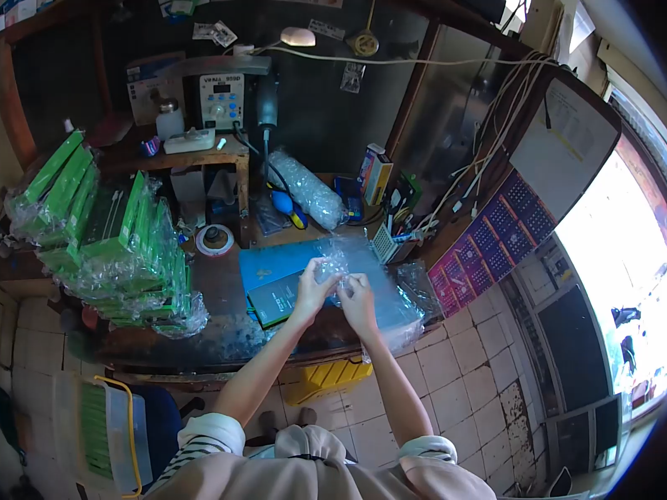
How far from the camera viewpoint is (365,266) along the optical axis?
71.2cm

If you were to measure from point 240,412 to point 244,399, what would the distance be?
0.073 feet

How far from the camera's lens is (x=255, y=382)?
33.2cm

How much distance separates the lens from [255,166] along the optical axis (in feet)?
2.550

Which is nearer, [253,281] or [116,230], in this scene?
[116,230]

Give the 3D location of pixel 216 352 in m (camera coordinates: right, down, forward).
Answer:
(-0.243, 0.222, 0.474)

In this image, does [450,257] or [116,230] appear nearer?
[116,230]

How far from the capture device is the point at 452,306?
61.2cm

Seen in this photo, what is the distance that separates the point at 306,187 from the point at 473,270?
47.1 cm

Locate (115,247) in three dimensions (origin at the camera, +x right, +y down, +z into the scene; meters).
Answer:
(-0.307, 0.000, 0.267)

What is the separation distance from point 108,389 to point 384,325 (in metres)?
0.719

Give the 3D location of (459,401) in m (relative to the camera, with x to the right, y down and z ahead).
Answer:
(0.888, 1.025, 1.363)

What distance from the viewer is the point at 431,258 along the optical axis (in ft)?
2.270

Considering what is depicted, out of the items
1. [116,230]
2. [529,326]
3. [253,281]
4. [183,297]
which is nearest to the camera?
[116,230]

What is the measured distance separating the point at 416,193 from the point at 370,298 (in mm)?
393

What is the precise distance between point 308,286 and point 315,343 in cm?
18.0

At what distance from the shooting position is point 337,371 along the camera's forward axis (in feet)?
2.755

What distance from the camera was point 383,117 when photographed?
0.782 metres

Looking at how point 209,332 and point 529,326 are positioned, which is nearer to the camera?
point 209,332

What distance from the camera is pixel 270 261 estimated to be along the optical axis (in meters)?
0.641

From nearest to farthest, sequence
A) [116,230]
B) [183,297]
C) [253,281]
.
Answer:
[116,230], [183,297], [253,281]

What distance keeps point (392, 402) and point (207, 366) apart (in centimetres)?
38.5

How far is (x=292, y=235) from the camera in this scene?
709mm
